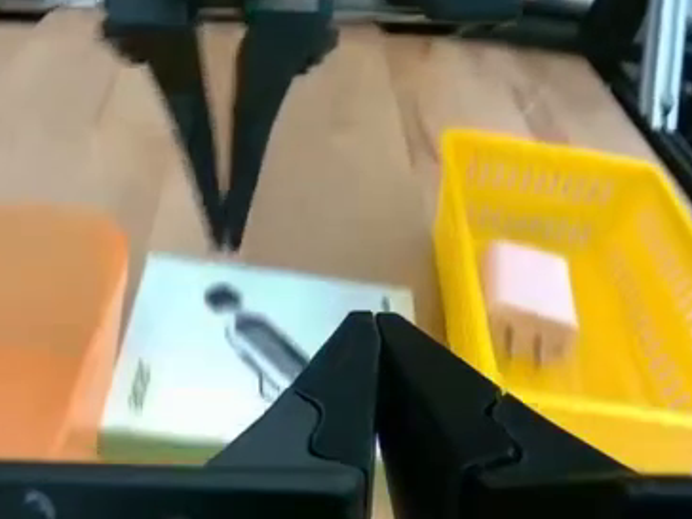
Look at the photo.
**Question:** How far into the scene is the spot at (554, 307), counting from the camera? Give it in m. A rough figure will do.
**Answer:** 0.27

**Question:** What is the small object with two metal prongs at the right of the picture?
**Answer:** A plug-in charger.

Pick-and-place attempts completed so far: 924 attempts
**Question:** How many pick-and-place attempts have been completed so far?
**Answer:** So far, 924 attempts have been completed.

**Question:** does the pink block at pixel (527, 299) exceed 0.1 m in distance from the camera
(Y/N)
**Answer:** Y

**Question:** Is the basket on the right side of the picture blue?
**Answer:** No, it's yellow.

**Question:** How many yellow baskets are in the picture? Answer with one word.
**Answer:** One

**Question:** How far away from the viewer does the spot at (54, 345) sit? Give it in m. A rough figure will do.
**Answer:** 0.23

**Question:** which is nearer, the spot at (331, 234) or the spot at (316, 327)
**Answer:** spot at (316, 327)

